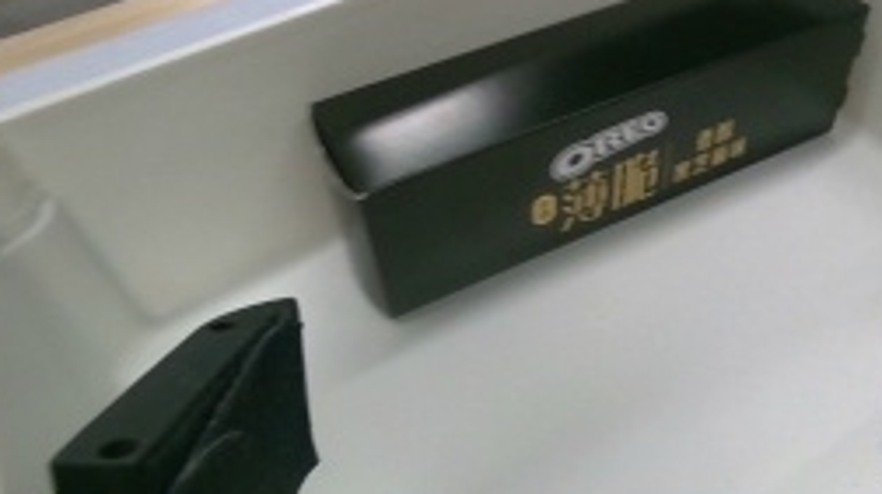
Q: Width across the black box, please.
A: ~2.7 in
